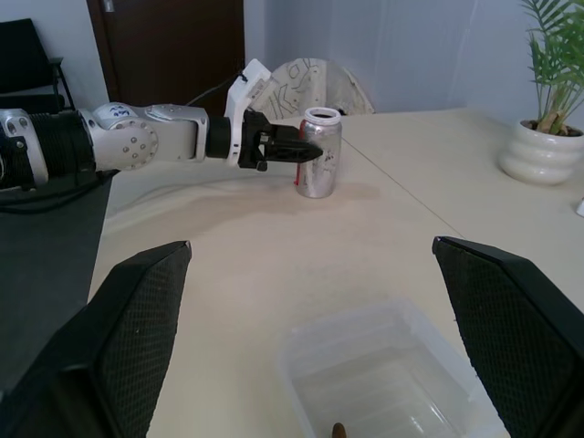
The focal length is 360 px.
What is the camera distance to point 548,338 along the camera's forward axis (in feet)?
0.20

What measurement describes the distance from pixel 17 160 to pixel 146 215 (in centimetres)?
15.9

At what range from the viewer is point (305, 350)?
277 millimetres

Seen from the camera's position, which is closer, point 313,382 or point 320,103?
point 313,382

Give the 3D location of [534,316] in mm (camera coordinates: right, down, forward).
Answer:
(45, 18, 64)

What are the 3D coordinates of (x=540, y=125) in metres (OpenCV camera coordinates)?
(0.377, -0.138, 0.531)

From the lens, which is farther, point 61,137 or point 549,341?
point 61,137

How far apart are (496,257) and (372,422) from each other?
7.86 inches

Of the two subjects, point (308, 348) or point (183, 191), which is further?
point (183, 191)

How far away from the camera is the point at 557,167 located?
1.672 feet

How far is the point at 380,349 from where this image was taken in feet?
0.91

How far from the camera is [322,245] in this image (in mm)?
393

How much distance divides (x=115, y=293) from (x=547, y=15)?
2.315 feet

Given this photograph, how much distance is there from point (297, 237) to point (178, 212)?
151 millimetres

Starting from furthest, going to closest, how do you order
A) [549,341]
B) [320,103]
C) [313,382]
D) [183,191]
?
[320,103] → [183,191] → [313,382] → [549,341]

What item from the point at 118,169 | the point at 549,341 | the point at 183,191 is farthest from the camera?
the point at 183,191

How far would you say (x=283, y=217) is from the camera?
0.43m

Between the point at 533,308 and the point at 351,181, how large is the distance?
0.47m

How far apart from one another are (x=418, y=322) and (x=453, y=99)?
2.556ft

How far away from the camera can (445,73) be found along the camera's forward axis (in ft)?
3.01

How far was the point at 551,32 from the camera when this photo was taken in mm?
514

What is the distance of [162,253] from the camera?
0.09 m

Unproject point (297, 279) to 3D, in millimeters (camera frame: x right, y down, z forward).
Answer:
(10, 59, 346)
